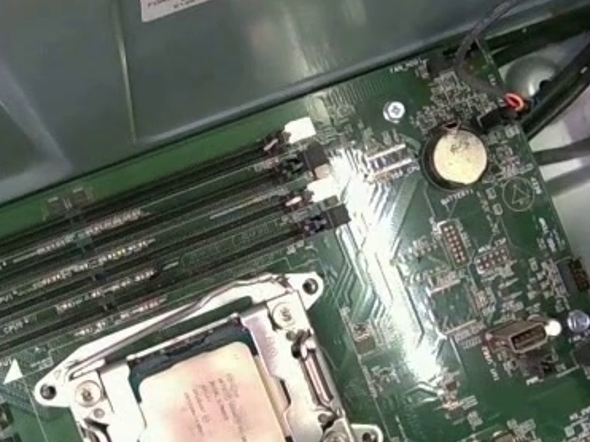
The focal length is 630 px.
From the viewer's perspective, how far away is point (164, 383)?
198mm

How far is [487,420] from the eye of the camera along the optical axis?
230 mm

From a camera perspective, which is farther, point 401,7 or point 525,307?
point 525,307

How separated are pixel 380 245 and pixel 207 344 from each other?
7.0 centimetres

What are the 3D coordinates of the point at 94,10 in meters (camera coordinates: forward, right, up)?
(0.101, -0.033, 0.034)

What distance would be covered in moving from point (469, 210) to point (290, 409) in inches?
3.77

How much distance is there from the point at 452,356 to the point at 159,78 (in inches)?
5.66

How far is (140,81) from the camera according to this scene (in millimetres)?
146

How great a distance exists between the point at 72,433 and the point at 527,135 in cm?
19.9

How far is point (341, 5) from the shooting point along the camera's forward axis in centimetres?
15.2

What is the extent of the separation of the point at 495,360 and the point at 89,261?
0.479 feet

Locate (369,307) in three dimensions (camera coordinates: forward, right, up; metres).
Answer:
(0.224, 0.025, -0.030)

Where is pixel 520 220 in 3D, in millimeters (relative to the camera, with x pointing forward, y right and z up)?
(240, 81, 0)

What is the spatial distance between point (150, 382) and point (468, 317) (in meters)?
0.11

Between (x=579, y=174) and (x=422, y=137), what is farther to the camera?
(x=579, y=174)

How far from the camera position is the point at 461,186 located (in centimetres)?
23.2

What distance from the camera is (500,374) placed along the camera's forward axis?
0.763ft

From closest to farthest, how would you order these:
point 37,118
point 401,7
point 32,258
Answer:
point 37,118 < point 401,7 < point 32,258

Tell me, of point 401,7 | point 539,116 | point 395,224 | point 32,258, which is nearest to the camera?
point 401,7

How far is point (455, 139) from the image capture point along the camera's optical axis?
9.10 inches

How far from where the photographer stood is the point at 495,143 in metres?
0.24

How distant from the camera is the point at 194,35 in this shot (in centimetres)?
13.2

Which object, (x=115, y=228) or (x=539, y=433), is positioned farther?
(x=539, y=433)
